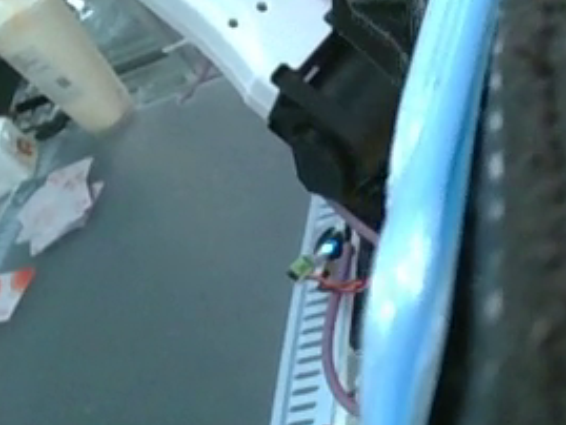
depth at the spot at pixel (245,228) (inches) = 25.4
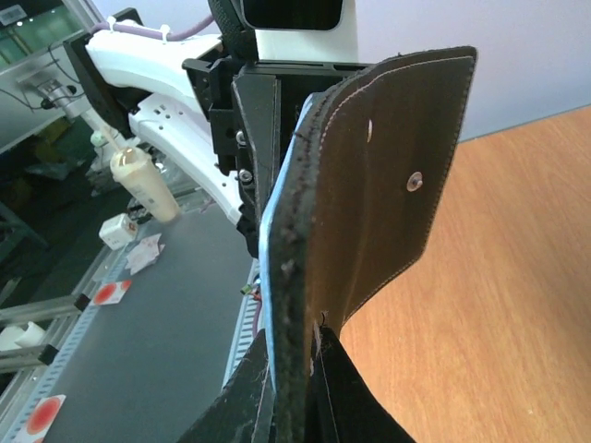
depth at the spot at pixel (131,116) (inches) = 17.8
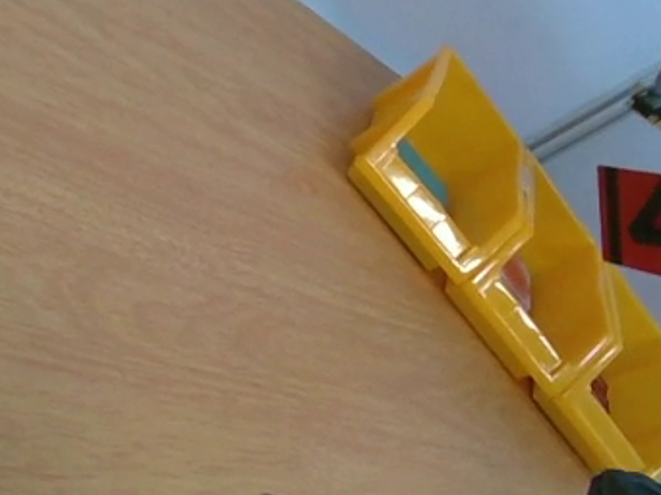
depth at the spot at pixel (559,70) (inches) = 34.7
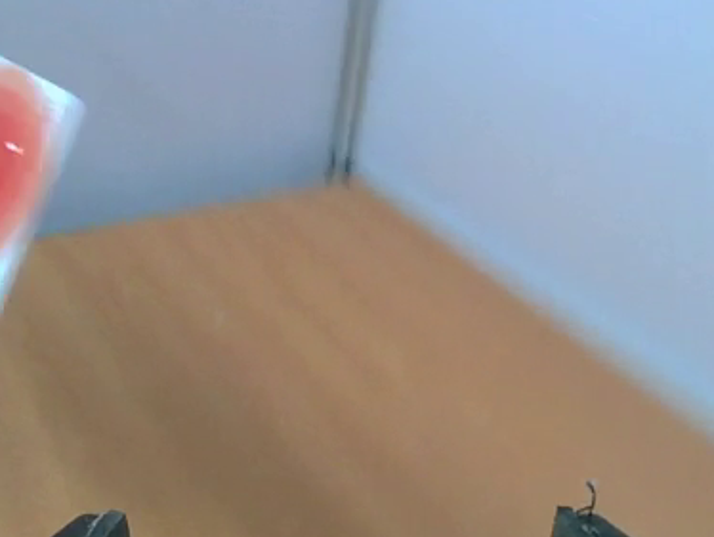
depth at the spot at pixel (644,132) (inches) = 26.3
